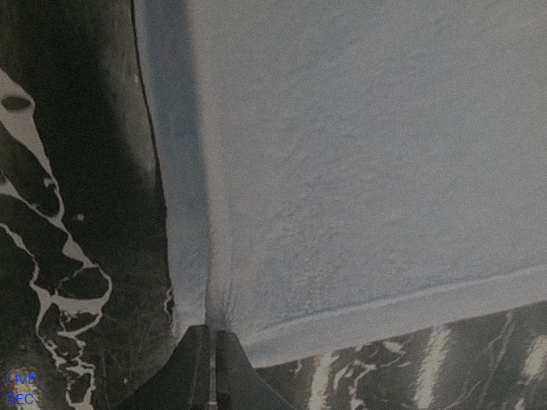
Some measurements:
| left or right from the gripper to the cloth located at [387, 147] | right |
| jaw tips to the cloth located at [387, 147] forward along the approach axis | 4.5 centimeters |
